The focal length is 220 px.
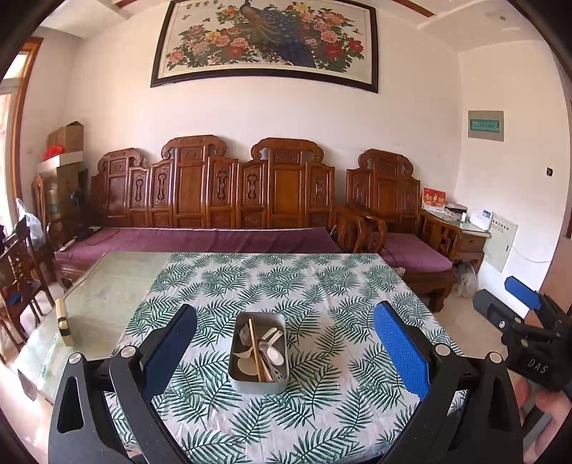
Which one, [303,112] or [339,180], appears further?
[339,180]

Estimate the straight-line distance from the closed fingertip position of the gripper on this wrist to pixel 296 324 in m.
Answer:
0.49

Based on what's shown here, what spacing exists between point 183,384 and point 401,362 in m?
0.47

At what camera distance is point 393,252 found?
4.026 feet

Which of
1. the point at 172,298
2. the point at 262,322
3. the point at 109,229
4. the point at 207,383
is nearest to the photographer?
the point at 207,383

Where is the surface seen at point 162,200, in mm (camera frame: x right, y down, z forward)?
(-938, -326, 1460)

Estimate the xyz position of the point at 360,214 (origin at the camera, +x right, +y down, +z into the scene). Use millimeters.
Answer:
(442, -170, 1248)

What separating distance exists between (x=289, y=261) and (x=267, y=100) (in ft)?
3.98

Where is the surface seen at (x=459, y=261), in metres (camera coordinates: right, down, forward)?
(1.468, 0.153, 1.426)

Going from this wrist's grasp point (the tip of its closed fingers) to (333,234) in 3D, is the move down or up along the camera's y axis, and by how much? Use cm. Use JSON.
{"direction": "up", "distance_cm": 9.1}

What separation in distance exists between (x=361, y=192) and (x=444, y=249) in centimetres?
78.1

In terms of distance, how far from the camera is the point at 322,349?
499 mm

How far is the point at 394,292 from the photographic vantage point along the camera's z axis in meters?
0.73

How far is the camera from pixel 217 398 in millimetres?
350

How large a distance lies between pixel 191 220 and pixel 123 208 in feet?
2.13

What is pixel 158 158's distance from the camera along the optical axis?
142.5 centimetres

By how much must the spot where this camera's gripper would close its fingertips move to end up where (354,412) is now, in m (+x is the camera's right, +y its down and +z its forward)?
(0.140, 0.310, 0.201)

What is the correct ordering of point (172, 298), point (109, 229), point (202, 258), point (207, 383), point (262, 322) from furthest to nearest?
point (109, 229) > point (202, 258) > point (172, 298) > point (262, 322) > point (207, 383)

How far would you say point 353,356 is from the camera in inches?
18.71

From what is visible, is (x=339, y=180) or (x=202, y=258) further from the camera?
(x=339, y=180)

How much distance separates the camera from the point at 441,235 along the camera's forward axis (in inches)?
52.74

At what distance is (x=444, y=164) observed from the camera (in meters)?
1.60

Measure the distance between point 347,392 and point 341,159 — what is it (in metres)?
1.55

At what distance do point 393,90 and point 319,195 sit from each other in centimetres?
115.8

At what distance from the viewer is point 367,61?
48.10 inches

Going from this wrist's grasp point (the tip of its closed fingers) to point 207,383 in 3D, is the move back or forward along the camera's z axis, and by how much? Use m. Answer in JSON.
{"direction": "forward", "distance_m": 0.249}

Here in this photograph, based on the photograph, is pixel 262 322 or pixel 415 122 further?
pixel 415 122
